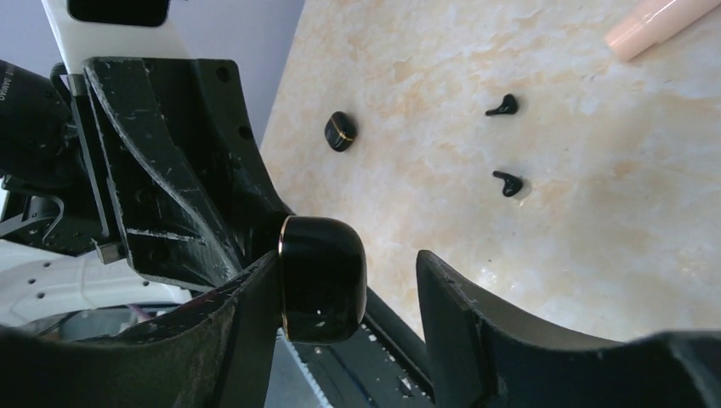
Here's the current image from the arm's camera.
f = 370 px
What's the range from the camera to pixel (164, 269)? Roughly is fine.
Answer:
18 centimetres
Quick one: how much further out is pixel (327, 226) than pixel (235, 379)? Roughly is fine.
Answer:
5 centimetres
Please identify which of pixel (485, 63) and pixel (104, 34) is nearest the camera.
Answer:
pixel (104, 34)
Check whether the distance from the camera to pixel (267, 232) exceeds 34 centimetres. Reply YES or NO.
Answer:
NO
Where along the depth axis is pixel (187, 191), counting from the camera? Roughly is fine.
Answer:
15 centimetres
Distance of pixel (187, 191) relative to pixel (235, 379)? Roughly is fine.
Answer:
9 centimetres
